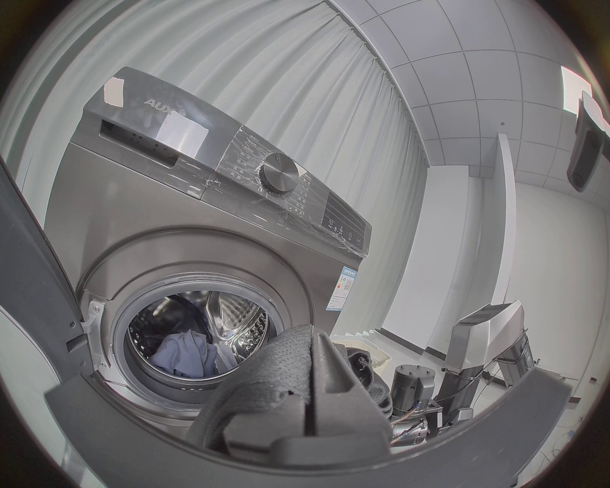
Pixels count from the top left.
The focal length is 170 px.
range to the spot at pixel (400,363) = 1.33 m
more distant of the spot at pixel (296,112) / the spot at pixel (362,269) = the spot at pixel (362,269)
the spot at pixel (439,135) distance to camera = 1.64 m
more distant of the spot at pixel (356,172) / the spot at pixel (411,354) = the spot at pixel (411,354)
